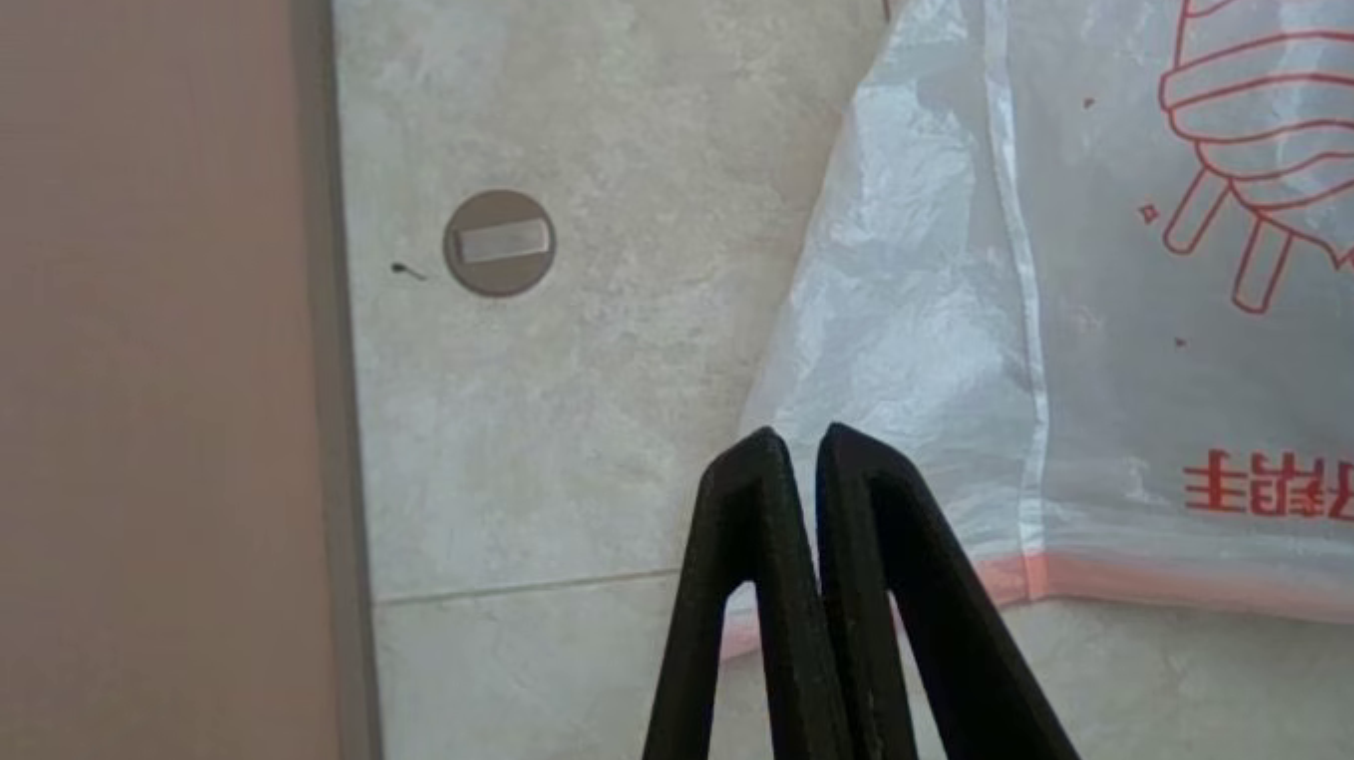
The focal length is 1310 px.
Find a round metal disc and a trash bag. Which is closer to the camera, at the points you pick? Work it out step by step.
Round metal disc: at (499, 240), depth ≈ 69.7 cm
Trash bag: at (1119, 300), depth ≈ 57.4 cm
Comparison: 57.4 < 69.7
Answer: trash bag
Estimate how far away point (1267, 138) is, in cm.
50.5
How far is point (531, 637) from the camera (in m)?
0.651
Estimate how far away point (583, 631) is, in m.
0.652
